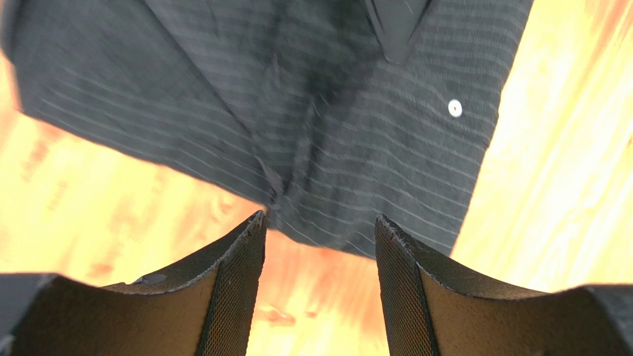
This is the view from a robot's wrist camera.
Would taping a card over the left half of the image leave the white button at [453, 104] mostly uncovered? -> Yes.
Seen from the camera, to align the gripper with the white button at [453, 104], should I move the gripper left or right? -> Right.
